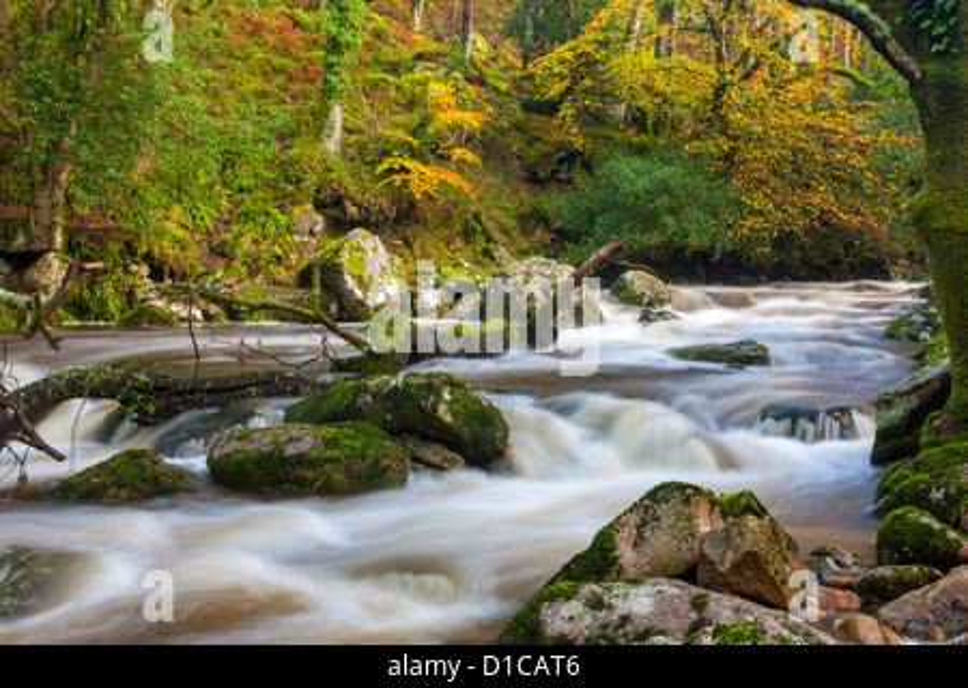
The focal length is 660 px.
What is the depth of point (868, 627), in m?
2.928
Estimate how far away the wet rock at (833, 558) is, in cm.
381.4
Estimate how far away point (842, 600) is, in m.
3.271
